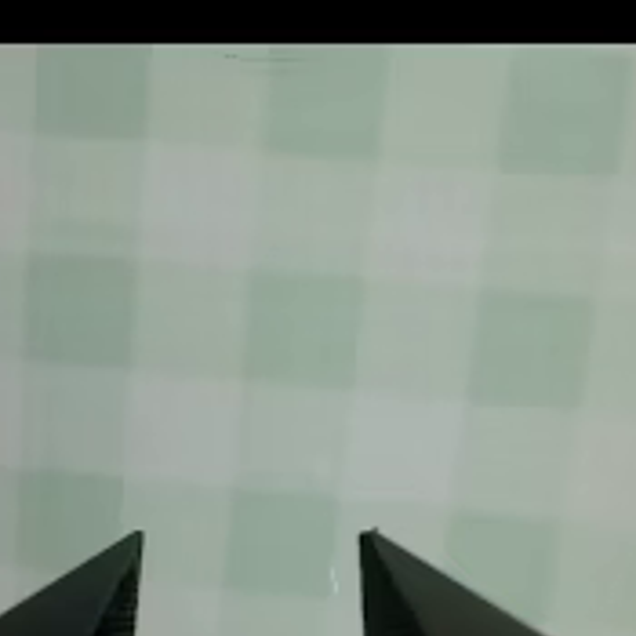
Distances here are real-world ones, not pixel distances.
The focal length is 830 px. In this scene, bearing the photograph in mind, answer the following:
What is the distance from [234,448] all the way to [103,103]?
0.13 metres

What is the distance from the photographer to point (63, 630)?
5.15 inches

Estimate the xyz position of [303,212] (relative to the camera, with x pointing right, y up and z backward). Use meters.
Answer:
(-0.005, 0.036, -0.293)

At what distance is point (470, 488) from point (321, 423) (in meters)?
0.06

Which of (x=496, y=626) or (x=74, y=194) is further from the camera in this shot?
(x=74, y=194)

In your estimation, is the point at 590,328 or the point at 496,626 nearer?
the point at 496,626

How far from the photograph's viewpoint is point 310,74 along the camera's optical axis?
0.949 feet

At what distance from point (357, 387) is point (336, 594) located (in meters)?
0.08

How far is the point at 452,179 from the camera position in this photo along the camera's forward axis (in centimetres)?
29.3

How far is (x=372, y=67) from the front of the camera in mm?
290

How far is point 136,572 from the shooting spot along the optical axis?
0.576ft

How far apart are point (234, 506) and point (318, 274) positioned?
9.0 centimetres

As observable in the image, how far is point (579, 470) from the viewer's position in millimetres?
301

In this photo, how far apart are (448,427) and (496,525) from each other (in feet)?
0.13

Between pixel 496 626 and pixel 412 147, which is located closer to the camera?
pixel 496 626

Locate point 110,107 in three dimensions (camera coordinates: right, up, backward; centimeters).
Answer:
(-7.1, 7.2, -28.8)

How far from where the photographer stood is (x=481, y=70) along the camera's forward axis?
0.29m

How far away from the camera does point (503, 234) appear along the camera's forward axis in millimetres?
295

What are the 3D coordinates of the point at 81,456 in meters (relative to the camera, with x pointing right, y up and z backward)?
(-0.087, -0.051, -0.297)

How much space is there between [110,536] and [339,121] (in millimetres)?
169

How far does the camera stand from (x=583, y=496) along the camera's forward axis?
301 millimetres
